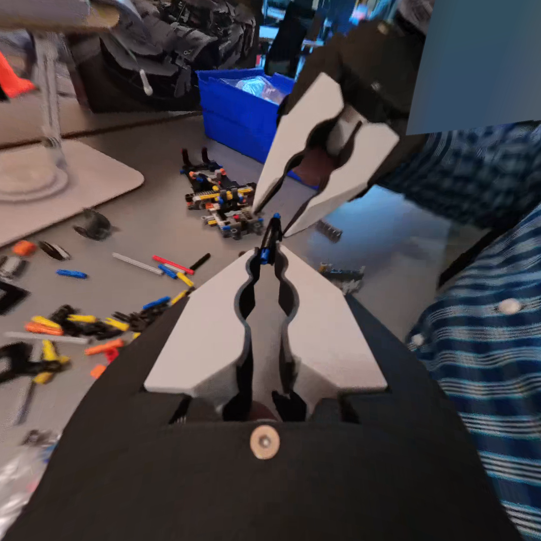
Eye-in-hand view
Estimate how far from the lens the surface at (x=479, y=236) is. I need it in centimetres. 72.8 cm or so.
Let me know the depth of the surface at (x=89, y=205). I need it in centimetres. Looks like 28.8 cm.
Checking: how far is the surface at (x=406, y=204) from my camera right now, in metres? That's 0.476 m.
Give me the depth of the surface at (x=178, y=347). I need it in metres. Estimated at 0.073 m.
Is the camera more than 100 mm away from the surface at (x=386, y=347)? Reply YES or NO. NO
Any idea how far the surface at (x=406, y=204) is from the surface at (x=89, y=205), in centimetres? Just about 51.7 cm.
